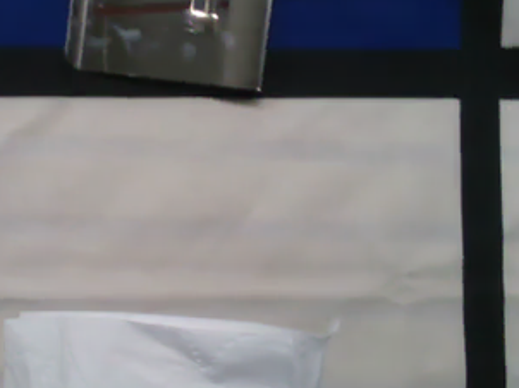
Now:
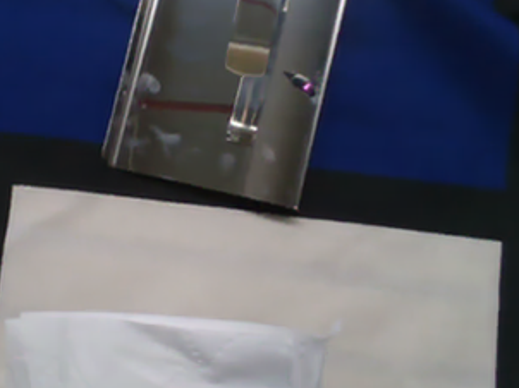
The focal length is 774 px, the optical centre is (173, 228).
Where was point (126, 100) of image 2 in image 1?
[82, 0]
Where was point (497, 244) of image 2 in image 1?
[455, 102]
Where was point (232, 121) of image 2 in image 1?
[192, 10]
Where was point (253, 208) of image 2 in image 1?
[217, 94]
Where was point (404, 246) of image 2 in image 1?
[367, 115]
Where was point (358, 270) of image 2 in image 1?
[325, 143]
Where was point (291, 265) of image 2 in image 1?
[260, 146]
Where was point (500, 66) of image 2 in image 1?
out of view
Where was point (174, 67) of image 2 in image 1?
out of view
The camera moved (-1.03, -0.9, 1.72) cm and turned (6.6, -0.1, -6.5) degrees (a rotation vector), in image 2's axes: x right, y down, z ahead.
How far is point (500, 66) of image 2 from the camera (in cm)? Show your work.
Same point in image 1: out of view, so can't triangulate
Estimated depth ≈ 39.4 cm
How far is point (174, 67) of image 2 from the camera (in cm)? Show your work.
Same point in image 1: out of view, so can't triangulate
Estimated depth ≈ 38.9 cm
